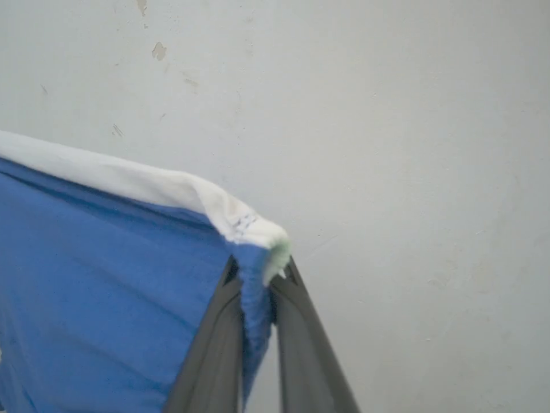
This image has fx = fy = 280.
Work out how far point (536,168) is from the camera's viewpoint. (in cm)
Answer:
About 19.9 cm from the camera.
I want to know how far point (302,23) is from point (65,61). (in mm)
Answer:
It's about 287 mm.
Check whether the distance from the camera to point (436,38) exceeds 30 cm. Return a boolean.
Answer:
false
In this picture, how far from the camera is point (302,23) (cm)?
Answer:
I'd say 24.1 cm.
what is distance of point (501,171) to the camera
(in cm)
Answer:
Roughly 20.6 cm from the viewpoint.
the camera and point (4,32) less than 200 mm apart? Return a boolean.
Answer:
false
